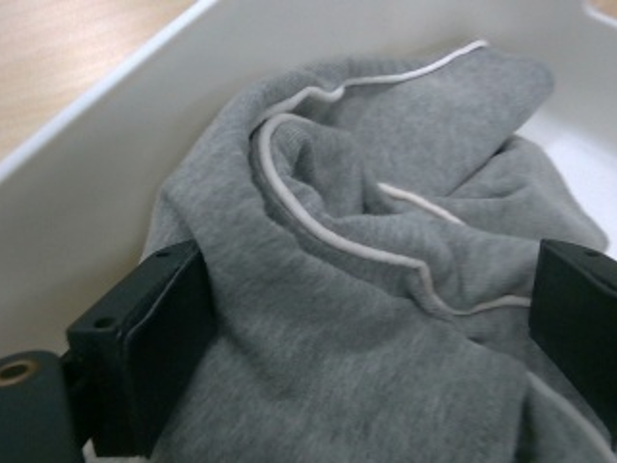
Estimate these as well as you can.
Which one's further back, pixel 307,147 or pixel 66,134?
pixel 307,147
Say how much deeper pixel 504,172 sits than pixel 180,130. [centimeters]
3.9cm
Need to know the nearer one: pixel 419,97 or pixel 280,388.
pixel 280,388
